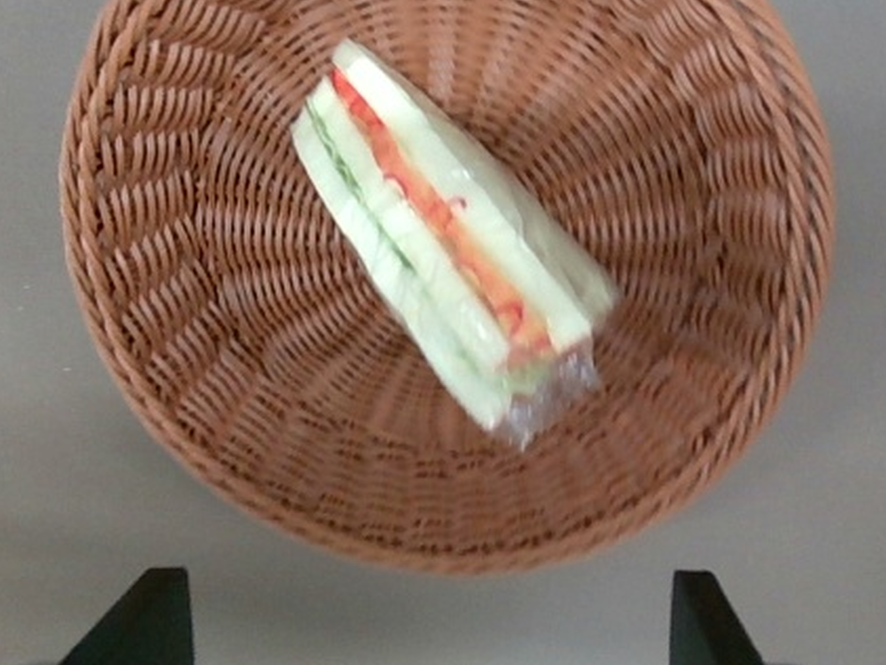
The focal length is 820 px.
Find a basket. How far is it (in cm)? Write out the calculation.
Location: (222, 81)
Edges: (62, 200), (832, 200)
Span in pixels = 832 - 62 = 770 px
True span: about 28.4 cm
Depth = focal length * true span / span in pixels = 820 * 28.4 / 770 = 30.2 cm
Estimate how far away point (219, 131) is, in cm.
33.6
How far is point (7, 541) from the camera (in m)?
0.437
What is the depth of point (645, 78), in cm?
32.1
